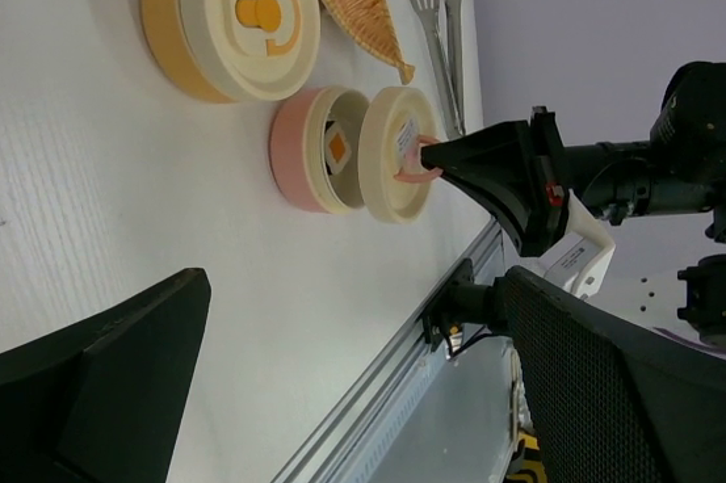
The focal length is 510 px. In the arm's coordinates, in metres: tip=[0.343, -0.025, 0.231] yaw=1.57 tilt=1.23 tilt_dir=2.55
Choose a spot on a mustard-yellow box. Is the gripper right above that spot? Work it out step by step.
Mustard-yellow box: pixel (171, 11)
Spot straight below the gripper: (9, 258)
Offset right in the image ≈ 0.071 m
Offset up in the image ≈ 0.148 m
Image right, in the arm's axes = (cos(yaw), sin(yaw)) = (cos(1.57), sin(1.57)) = (0.001, 1.000)
Image up, in the arm's axes = (-sin(yaw), cos(yaw)) = (-1.000, 0.001)
Move = offset right × image right + offset up × image up = 0.071 × (0.001, 1.000) + 0.148 × (-1.000, 0.001) = (-0.148, 0.071) m
New position = tip + move = (0.343, -0.025) + (-0.148, 0.071) = (0.195, 0.046) m
Distance to move = √((-0.148)² + 0.071²) = 0.164 m
Lined up (within 0.02 m)? 0.164 ≥ 0.02, so no
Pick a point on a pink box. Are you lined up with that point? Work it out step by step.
Pink box: pixel (293, 148)
Spot straight below the gripper: (9, 258)
Offset right in the image ≈ 0.206 m
Offset up in the image ≈ 0.082 m
Image right, in the arm's axes = (cos(yaw), sin(yaw)) = (cos(1.57), sin(1.57)) = (0.001, 1.000)
Image up, in the arm's axes = (-sin(yaw), cos(yaw)) = (-1.000, 0.001)
Move = offset right × image right + offset up × image up = 0.206 × (0.001, 1.000) + 0.082 × (-1.000, 0.001) = (-0.082, 0.206) m
New position = tip + move = (0.343, -0.025) + (-0.082, 0.206) = (0.261, 0.181) m
Distance to move = √((-0.082)² + 0.206²) = 0.222 m
Lined up (within 0.02 m)? 0.222 ≥ 0.02, so no
